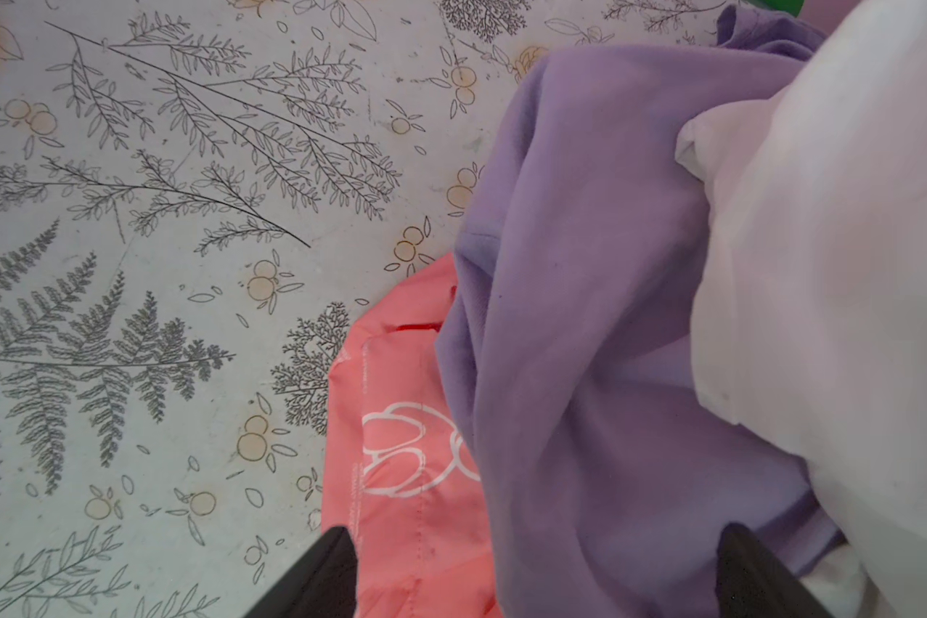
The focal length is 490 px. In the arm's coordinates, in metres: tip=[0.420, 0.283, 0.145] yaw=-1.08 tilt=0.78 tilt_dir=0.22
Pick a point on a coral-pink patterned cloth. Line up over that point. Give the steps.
Coral-pink patterned cloth: at (408, 456)
Where the gripper would land: (508, 535)
Error right in the picture ≈ -0.022 m
Error up in the picture ≈ 0.013 m
Picture right, in the arm's axes = (cos(yaw), sin(yaw)) = (cos(-1.08), sin(-1.08)) = (0.471, -0.882)
Picture up, in the arm's axes = (-sin(yaw), cos(yaw)) = (0.882, 0.471)
Move = error right * picture right + error up * picture up = -0.022 * (0.471, -0.882) + 0.013 * (0.882, 0.471) = (0.001, 0.026) m
Goal = tip + move = (0.420, 0.283) + (0.001, 0.026) = (0.421, 0.309) m
Length of the move = sqrt(0.001^2 + 0.026^2) = 0.026 m
Lined up already (within 0.02 m)? 0.026 >= 0.02, so no
